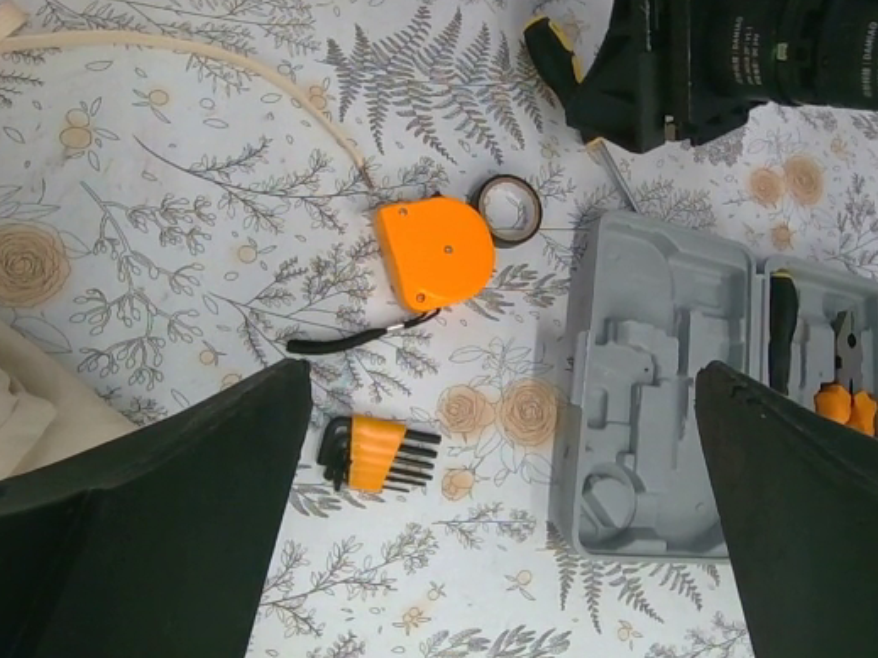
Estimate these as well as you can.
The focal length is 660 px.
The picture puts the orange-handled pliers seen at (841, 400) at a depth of 444 millimetres.
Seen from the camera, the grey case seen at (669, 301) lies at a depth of 424 millimetres.
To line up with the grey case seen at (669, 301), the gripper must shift right.
